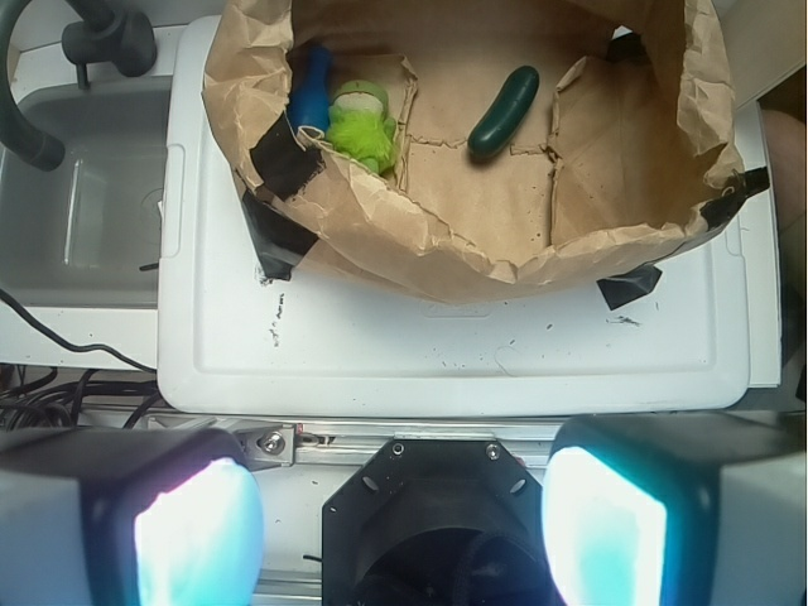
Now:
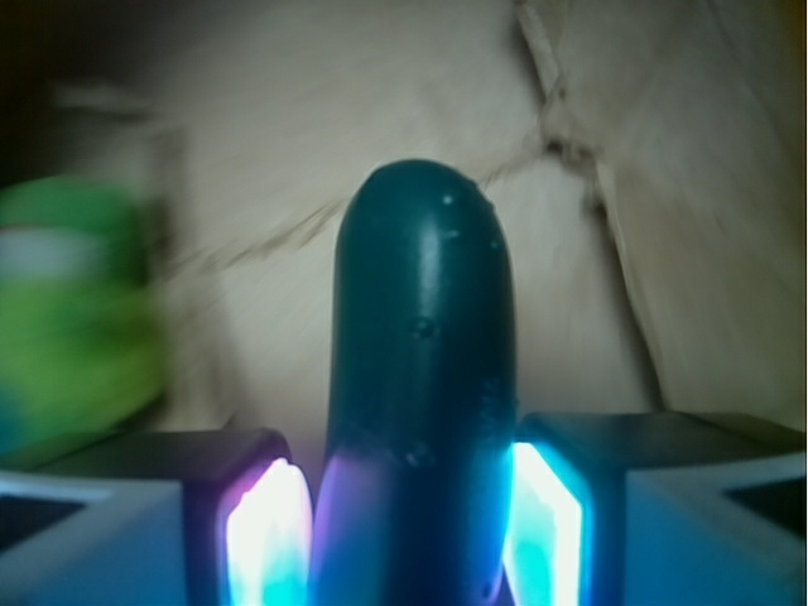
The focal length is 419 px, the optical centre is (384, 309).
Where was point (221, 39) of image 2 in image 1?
[444, 59]
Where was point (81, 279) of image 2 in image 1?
[381, 122]
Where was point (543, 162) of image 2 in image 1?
[541, 153]
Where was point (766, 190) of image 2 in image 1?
[613, 191]
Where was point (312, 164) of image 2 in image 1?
[461, 120]
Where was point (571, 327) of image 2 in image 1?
[529, 211]
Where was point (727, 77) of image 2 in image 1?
[615, 149]
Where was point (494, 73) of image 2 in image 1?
[536, 117]
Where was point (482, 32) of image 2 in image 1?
[538, 101]
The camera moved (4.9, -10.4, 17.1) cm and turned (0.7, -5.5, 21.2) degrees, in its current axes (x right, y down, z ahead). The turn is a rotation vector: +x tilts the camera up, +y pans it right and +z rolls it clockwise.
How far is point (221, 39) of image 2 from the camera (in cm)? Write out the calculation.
Match in image 1: (444, 59)
Lens distortion: too large to triangulate
Estimated depth ≈ 11.1 cm
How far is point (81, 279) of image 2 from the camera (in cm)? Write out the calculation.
Match in image 1: (381, 122)
Lens distortion: too large to triangulate
Estimated depth ≈ 8.9 cm
